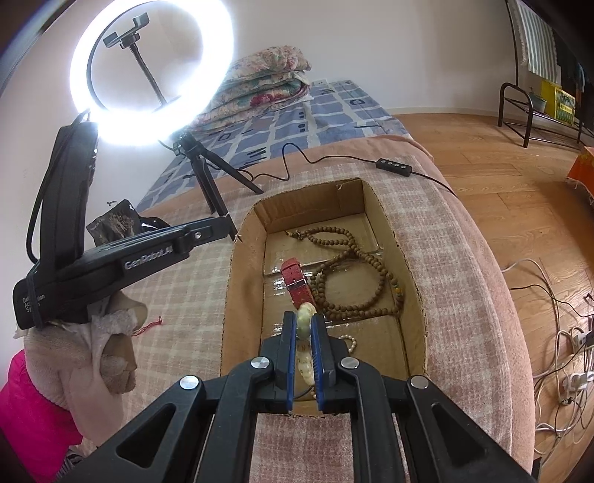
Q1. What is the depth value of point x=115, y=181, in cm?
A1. 64.4 centimetres

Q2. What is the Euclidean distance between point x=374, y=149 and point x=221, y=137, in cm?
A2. 75.0 centimetres

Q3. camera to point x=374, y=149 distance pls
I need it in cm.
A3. 43.3 centimetres

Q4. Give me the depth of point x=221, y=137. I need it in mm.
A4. 884 millimetres

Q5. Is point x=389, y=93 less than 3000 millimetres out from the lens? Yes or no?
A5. Yes

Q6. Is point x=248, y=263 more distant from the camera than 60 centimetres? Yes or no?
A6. No

